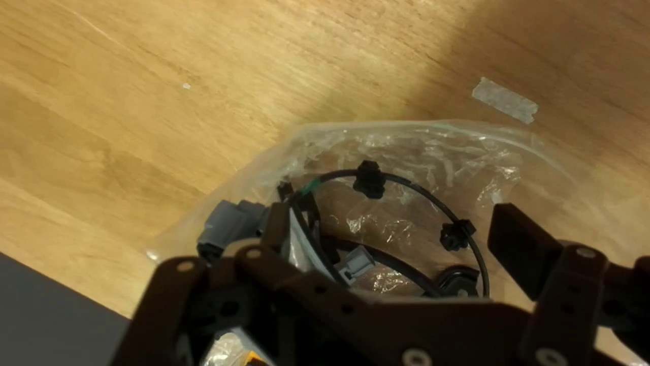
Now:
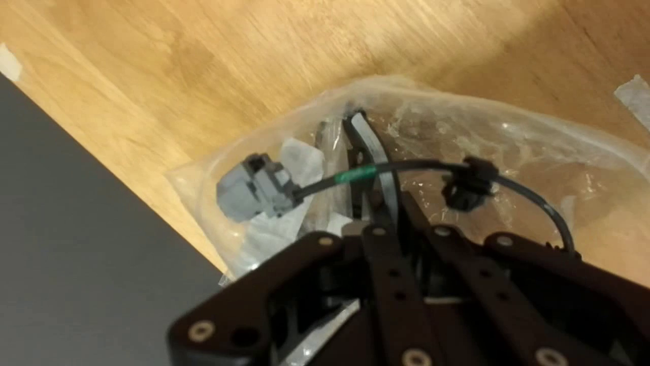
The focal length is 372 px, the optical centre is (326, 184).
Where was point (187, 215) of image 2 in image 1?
hidden
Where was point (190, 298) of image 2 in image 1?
out of view
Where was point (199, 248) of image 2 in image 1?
hidden
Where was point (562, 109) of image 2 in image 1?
[438, 119]
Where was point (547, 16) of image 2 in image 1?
[394, 53]
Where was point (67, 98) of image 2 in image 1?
[21, 235]
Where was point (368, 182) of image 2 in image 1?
moved
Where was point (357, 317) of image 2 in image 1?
on the gripper
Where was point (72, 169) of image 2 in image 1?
[39, 300]
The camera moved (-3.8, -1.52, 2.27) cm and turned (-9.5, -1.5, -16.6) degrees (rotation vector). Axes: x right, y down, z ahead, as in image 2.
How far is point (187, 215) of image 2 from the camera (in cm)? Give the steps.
In image 1: hidden, so can't triangulate
Depth ≈ 31.2 cm
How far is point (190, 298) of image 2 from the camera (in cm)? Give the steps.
In image 1: out of view, so can't triangulate
Depth ≈ 35.2 cm
